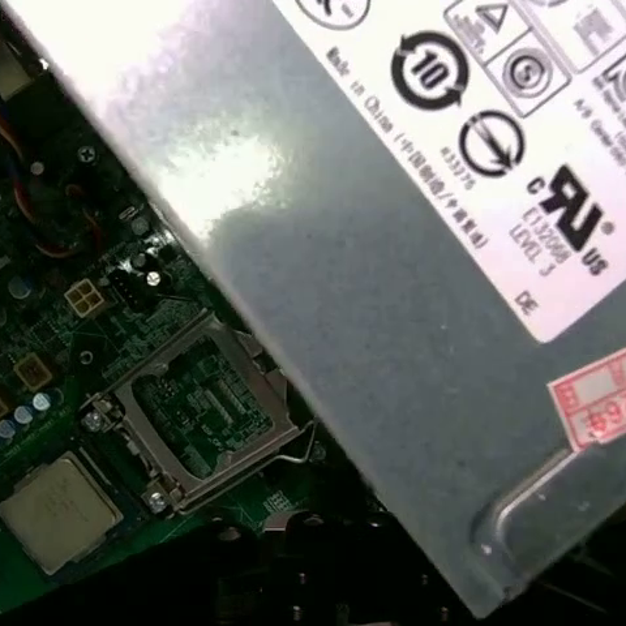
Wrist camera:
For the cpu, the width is 33 millimeters.
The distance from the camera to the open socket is 184 millimeters.
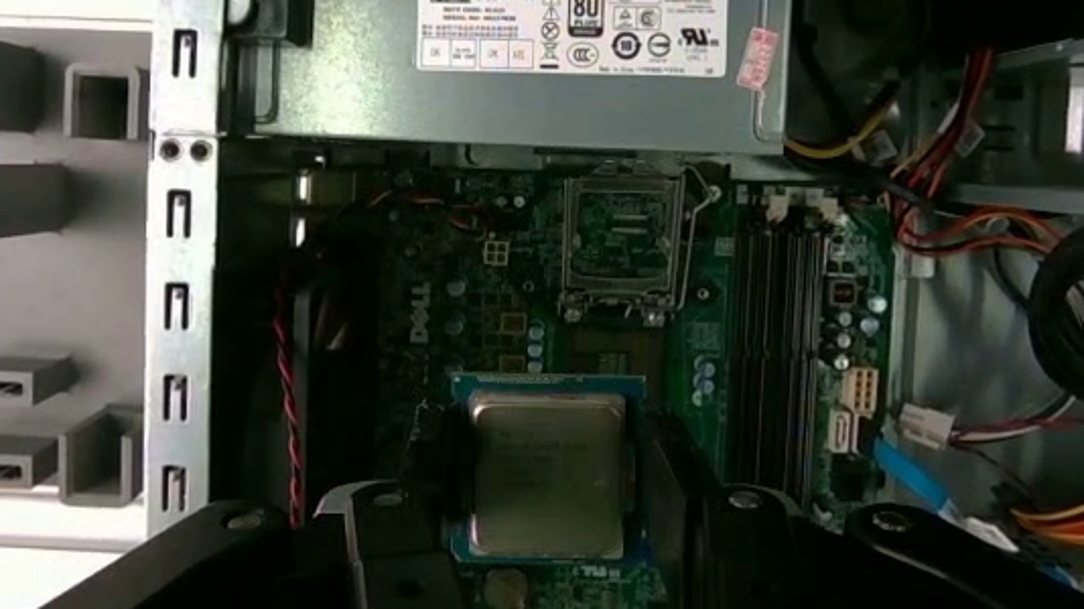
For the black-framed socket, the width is 49 millimeters.
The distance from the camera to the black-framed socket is 344 millimeters.
